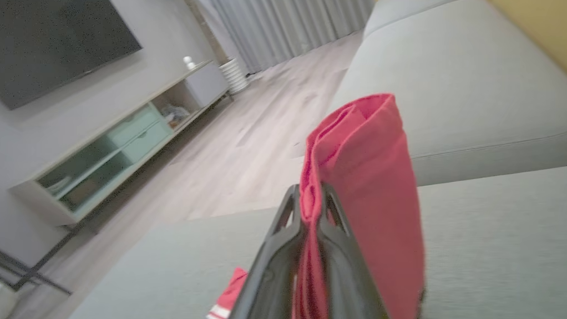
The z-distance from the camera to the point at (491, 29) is 70.4 cm.
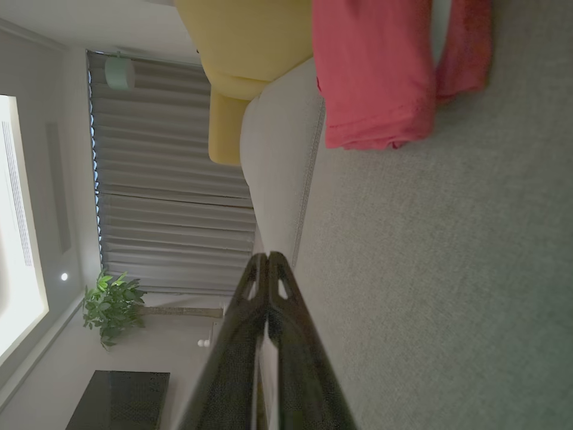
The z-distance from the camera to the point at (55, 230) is 317.0 cm.
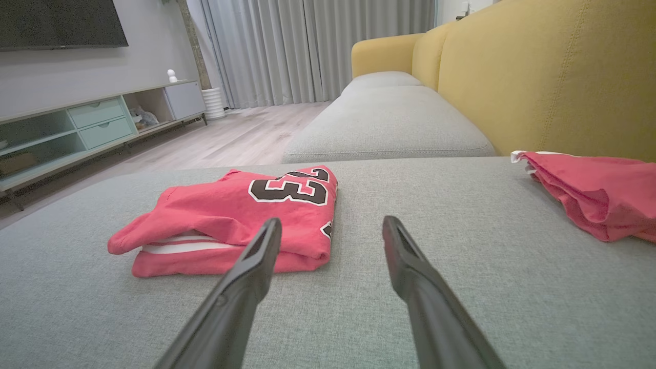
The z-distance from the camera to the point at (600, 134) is 46.5 cm.
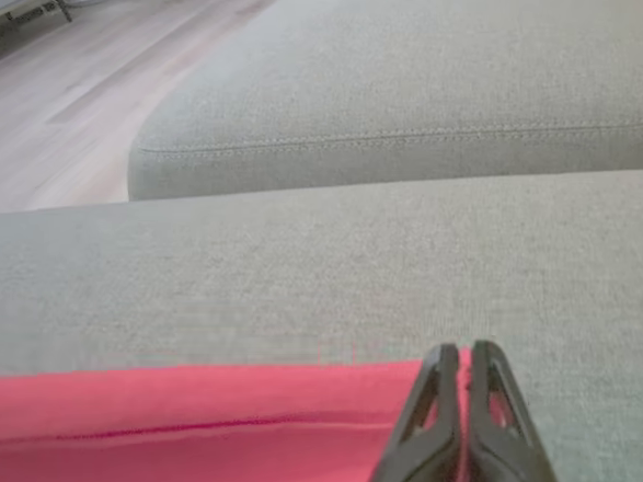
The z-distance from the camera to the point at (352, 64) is 51.9 cm.
